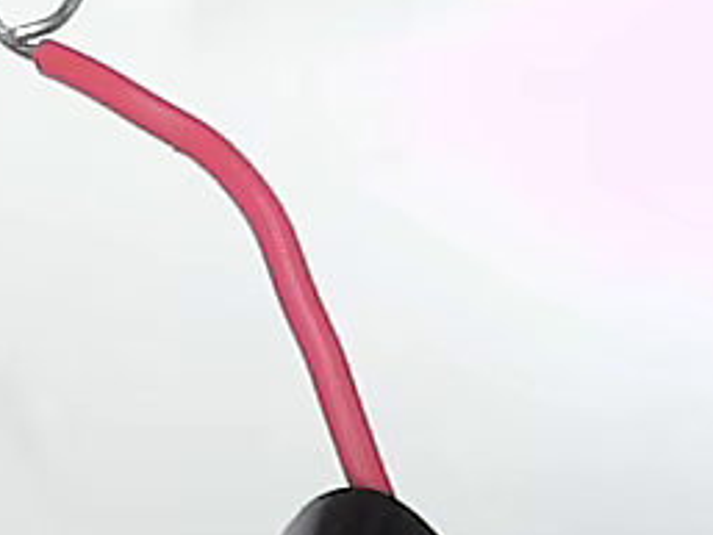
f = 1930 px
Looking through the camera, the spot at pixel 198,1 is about 31 centimetres away.
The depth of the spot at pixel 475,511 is 27 centimetres.
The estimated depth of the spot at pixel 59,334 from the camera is 29 centimetres.
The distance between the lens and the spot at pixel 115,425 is 29 centimetres.
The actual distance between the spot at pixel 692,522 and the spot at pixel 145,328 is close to 9 centimetres.
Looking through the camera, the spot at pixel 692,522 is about 26 centimetres away.
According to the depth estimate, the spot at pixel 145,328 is 29 centimetres from the camera.
